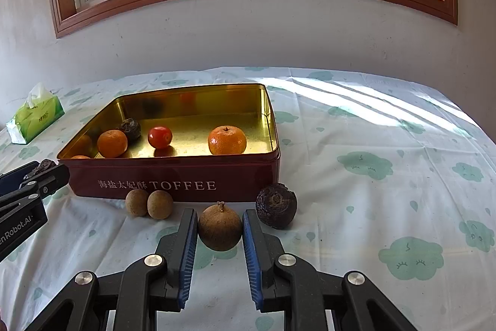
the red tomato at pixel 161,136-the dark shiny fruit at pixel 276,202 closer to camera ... the dark shiny fruit
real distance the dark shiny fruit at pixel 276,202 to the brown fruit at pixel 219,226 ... 7.9 cm
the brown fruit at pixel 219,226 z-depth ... 11.1 cm
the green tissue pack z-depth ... 40.3 cm
